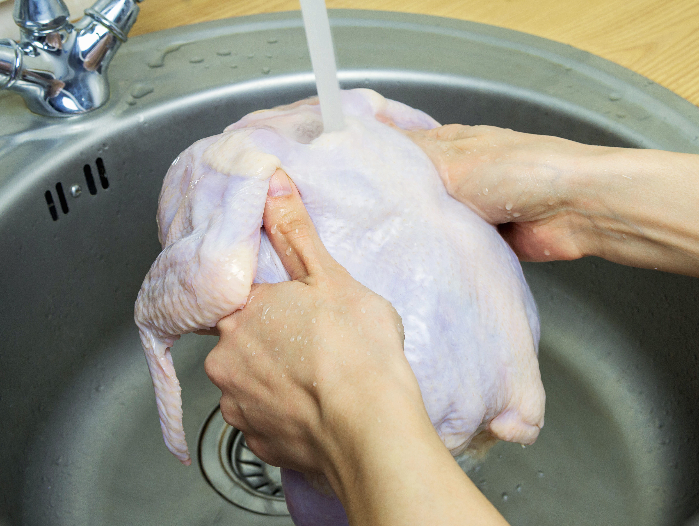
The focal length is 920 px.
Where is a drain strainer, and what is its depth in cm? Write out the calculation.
Location: (239, 469)
Edges: (203, 428), (277, 513)
Span in the image = sqrt((277 - 203)**2 + (513 - 428)**2) = 113 px
Real span ~ 8.0 cm
Distance = focal length * real span / span in the image = 920 * 8.0 / 113 = 65.1 cm
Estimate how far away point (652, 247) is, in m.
0.53
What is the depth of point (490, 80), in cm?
67.0
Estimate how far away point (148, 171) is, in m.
0.66
